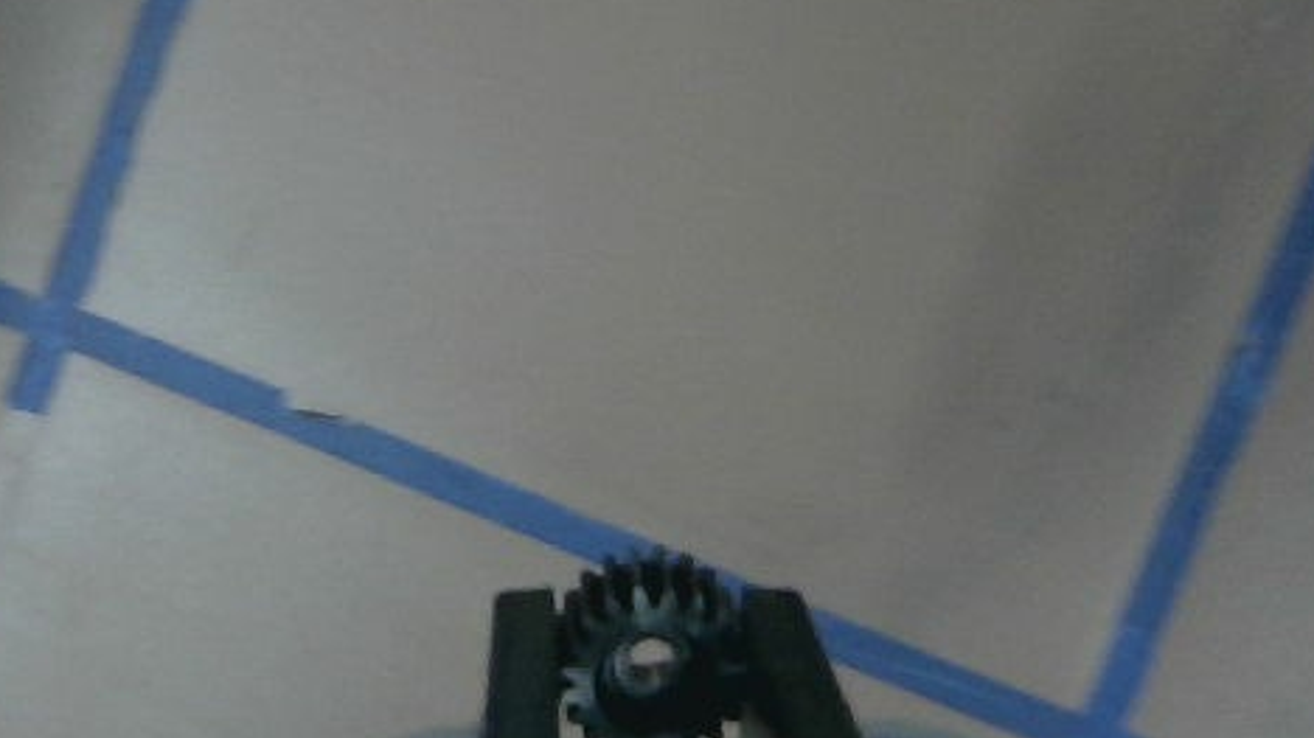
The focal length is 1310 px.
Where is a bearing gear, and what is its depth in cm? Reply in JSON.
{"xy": [652, 674], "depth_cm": 14.4}
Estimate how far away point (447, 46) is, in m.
0.28
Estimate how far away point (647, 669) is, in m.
0.14
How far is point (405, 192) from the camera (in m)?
0.29
